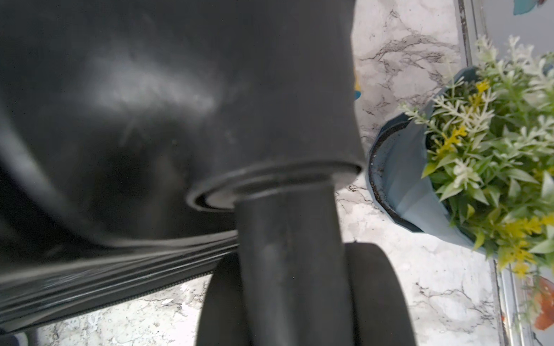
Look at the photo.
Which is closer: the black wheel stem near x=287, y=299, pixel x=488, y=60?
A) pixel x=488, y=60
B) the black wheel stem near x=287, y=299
B
